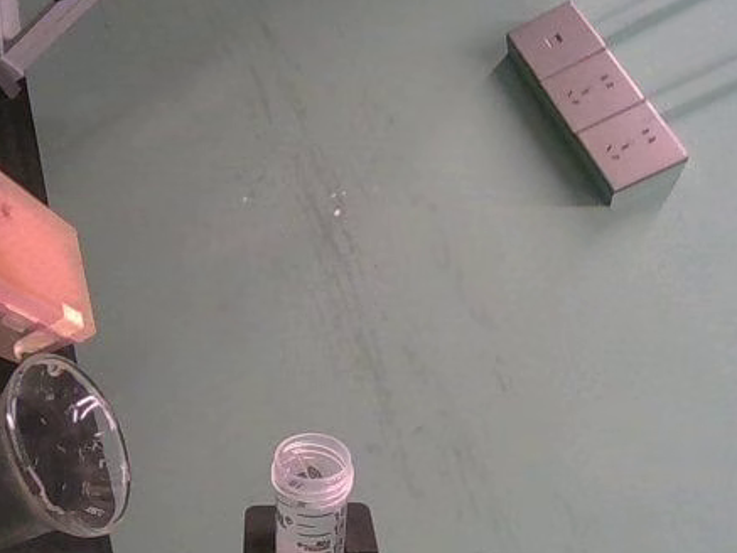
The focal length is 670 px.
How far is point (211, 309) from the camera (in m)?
0.886
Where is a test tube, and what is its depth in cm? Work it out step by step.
Pixel: (311, 464)
Endpoints: (275, 545), (343, 545)
Span in the image = 343 − 275 = 68 px
Real span ≈ 1.5 cm
Distance = focal length × real span / span in the image = 670 × 1.5 / 68 = 14.8 cm
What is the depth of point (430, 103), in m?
0.887
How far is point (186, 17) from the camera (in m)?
1.088
